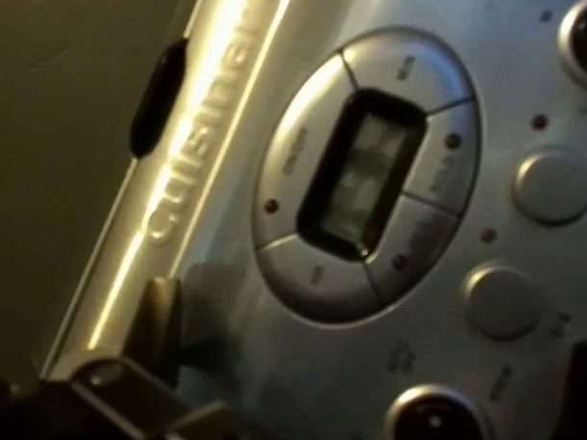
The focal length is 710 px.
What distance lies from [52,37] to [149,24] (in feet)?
0.223

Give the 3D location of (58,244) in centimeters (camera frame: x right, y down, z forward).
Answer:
(-15.0, 1.6, 43.9)

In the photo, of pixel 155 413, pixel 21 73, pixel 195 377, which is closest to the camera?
pixel 155 413

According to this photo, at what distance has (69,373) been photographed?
4.42 inches

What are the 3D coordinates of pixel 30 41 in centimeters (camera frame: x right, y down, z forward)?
(-17.5, -11.9, 45.9)

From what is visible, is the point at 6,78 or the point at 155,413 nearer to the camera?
the point at 155,413

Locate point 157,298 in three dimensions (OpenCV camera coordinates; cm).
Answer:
(-2.7, 1.6, 13.9)

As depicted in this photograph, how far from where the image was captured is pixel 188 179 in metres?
0.168

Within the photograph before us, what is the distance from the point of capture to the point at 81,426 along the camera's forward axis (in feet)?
0.359

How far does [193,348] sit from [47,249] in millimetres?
309

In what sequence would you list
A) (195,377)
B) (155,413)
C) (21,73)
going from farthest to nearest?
(21,73), (195,377), (155,413)

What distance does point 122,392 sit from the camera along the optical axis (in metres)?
0.107

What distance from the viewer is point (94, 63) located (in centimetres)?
45.0

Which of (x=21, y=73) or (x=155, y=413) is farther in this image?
(x=21, y=73)

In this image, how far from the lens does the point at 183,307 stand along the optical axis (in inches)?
6.43

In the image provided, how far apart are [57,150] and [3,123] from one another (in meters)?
0.044

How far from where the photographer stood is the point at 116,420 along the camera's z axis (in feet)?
0.331

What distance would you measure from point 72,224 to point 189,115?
0.294 m

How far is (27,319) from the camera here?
0.436 metres

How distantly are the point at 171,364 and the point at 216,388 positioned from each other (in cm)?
2.2

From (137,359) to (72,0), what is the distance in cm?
38.9

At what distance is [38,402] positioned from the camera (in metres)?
0.110
